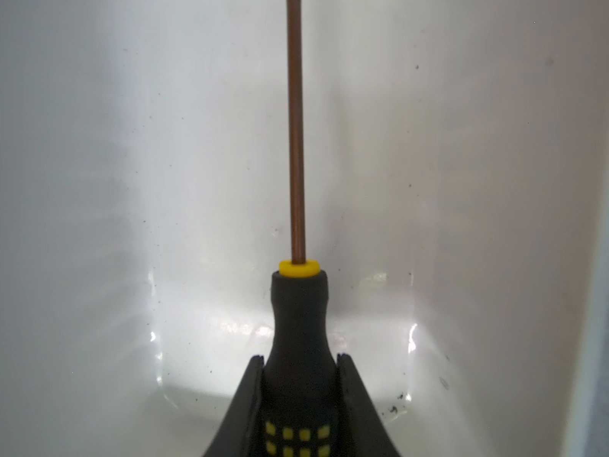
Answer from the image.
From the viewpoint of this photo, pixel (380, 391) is 136 millimetres away.
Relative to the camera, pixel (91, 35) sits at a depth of 101 millimetres.
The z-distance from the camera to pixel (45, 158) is 89 millimetres.
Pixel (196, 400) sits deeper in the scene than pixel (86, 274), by 36 millimetres.
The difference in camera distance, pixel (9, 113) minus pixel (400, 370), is -54 millimetres.
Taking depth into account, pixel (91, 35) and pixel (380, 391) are 199 millimetres apart.
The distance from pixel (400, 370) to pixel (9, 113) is 180 millimetres.
